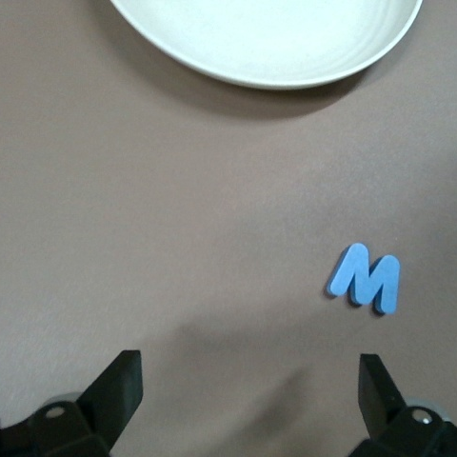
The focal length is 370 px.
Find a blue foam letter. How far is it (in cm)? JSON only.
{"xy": [373, 285], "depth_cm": 20.1}
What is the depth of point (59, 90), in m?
0.201
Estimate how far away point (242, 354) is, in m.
0.190
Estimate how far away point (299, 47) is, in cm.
22.5
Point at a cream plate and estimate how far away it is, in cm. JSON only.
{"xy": [255, 43], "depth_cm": 22.1}
